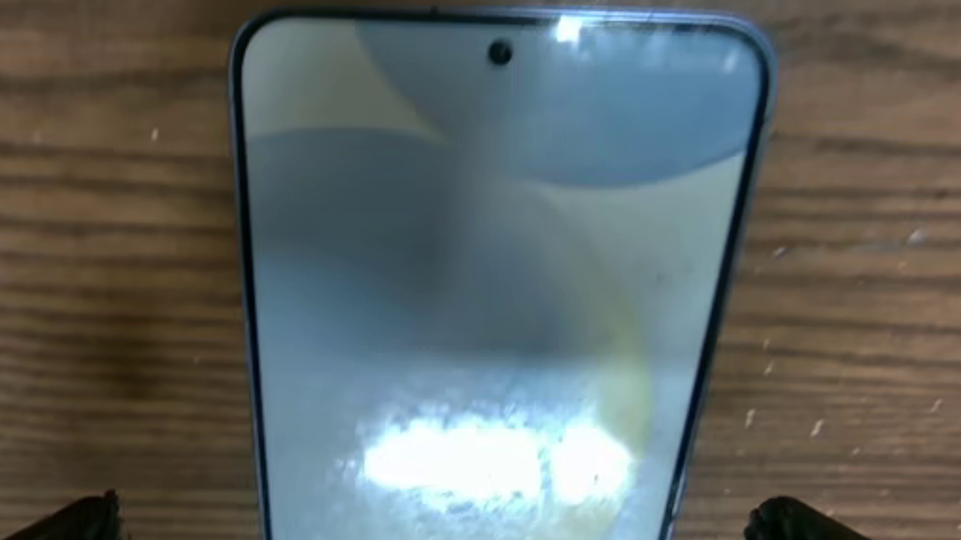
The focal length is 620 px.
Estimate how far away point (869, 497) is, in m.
0.12
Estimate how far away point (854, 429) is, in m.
0.11
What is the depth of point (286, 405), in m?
0.11
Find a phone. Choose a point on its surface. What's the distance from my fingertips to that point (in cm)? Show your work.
Where the fingertips would meet: at (411, 533), depth ≈ 9.5 cm
Phone: at (497, 155), depth ≈ 9.6 cm
Ahead = object depth - fingertip depth = 9.6 - 9.5 = 0.1 cm
Right of the fingertips ≈ 1.4 cm
Down from the fingertips ≈ -5.9 cm
Distance = √(ahead² + right² + down²) = √(0.1² + 1.4² + (-5.9)²) = 6.1 cm
